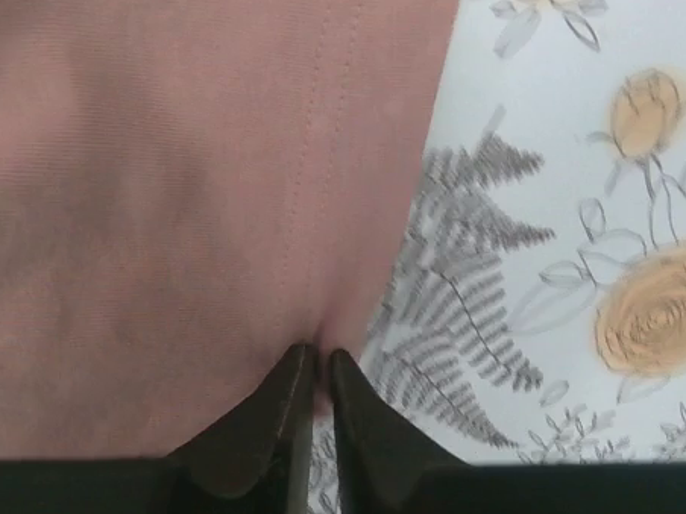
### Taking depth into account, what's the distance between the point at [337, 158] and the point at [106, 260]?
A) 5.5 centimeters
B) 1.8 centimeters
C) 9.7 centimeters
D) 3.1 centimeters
A) 5.5 centimeters

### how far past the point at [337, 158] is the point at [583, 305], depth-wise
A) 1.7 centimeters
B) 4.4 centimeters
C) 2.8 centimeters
C) 2.8 centimeters

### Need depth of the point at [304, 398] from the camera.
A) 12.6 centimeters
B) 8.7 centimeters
A) 12.6 centimeters

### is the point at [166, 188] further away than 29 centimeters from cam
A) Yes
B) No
B) No

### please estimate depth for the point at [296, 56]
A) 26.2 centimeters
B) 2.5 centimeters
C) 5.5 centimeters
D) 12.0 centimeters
D) 12.0 centimeters

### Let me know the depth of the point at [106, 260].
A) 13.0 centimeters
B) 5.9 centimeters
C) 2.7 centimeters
A) 13.0 centimeters

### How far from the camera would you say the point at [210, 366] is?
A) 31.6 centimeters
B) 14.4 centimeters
B) 14.4 centimeters

